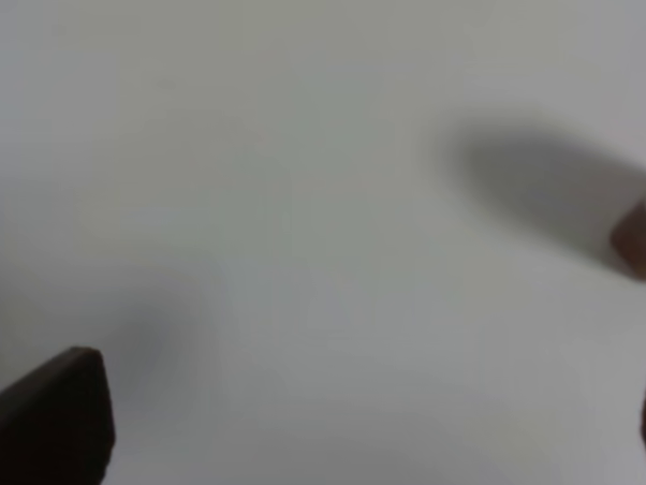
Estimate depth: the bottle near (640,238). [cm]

~31 cm.

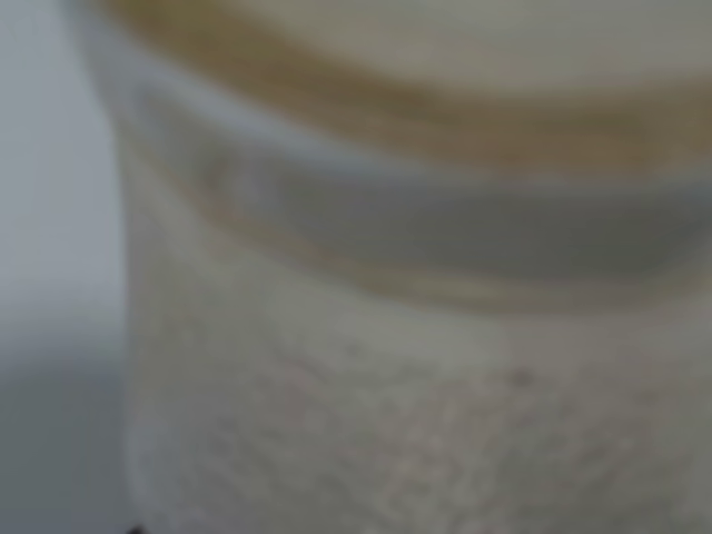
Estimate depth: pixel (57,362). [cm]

~18 cm.

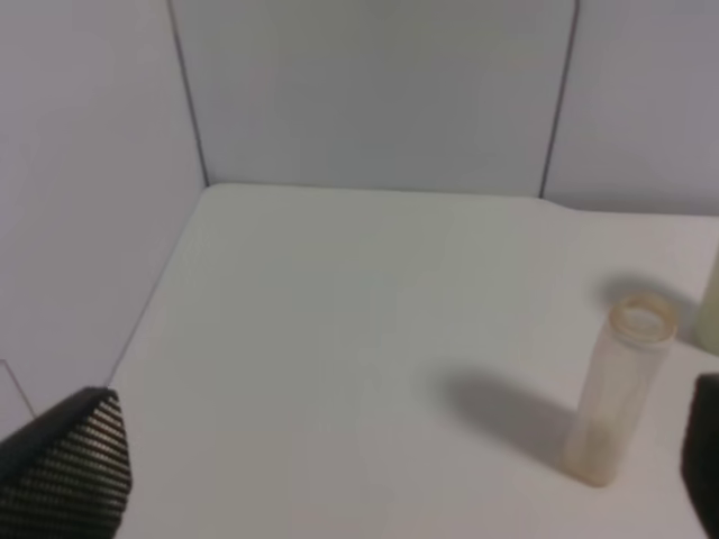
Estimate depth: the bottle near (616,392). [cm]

~43 cm.

